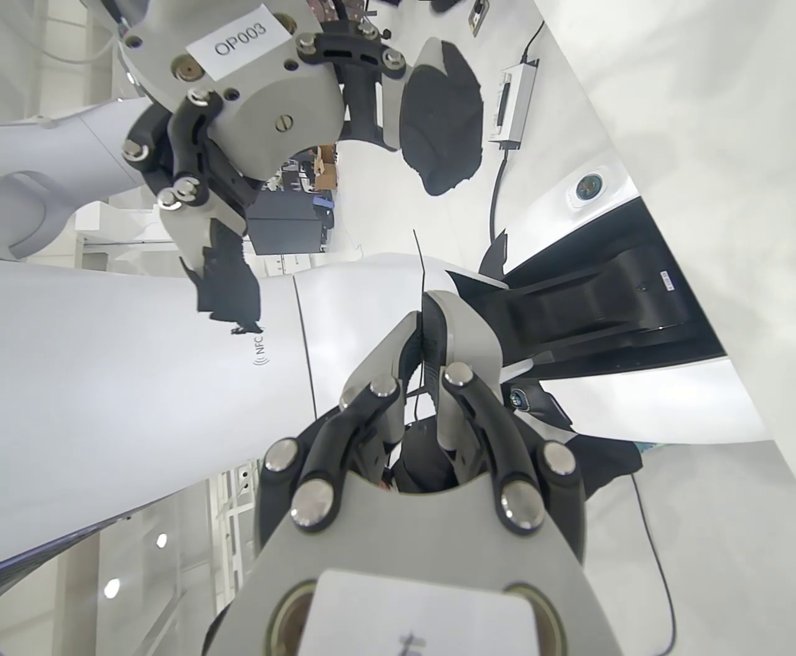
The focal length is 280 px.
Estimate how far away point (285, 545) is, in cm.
5.5
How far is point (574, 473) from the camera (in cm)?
6.5
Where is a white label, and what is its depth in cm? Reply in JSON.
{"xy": [244, 40], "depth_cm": 10.9}
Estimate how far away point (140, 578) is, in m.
3.65
